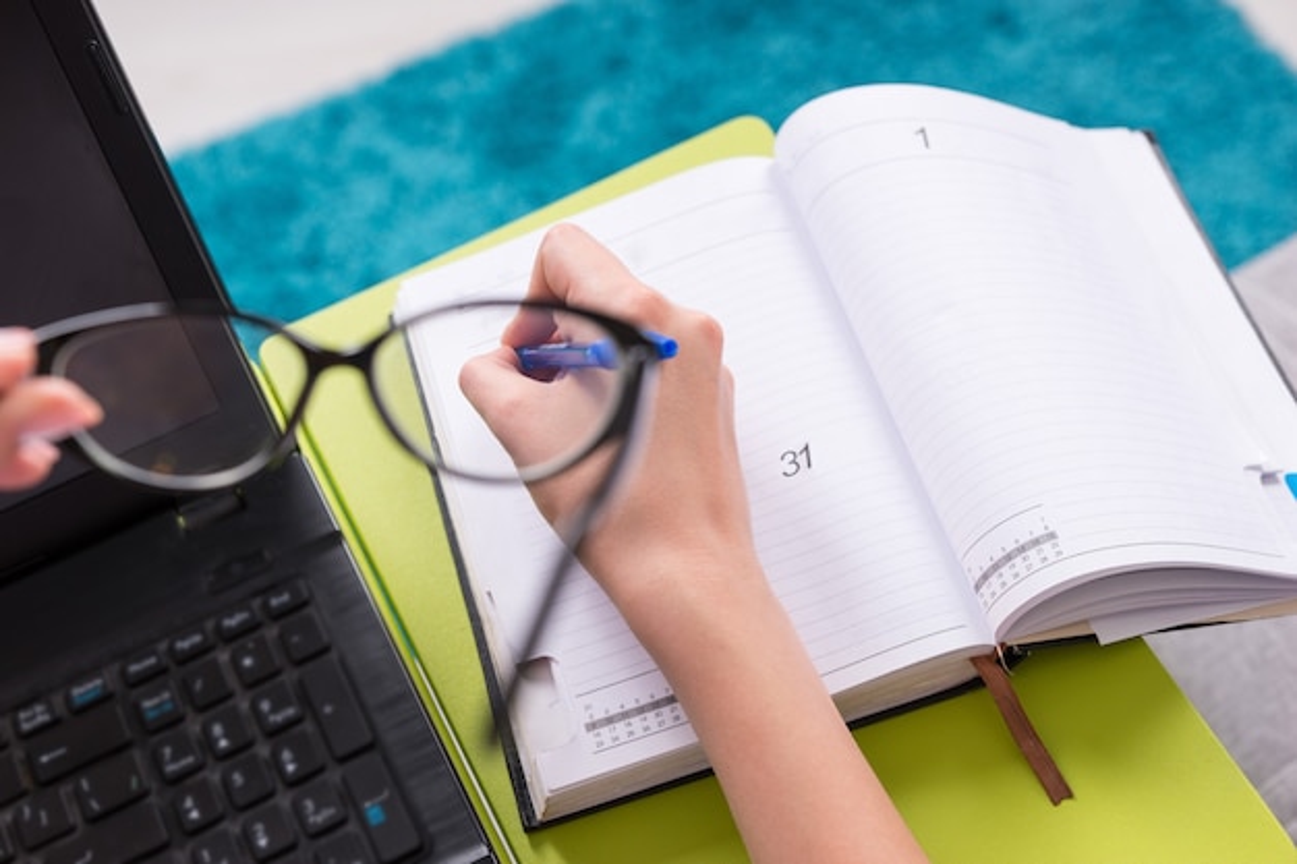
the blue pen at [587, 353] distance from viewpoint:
59.9 cm
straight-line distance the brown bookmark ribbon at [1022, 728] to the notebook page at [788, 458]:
11.5 cm
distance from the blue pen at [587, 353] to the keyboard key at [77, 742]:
19.6 cm
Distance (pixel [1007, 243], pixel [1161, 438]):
8.6 cm
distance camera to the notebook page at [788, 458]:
65.3 cm
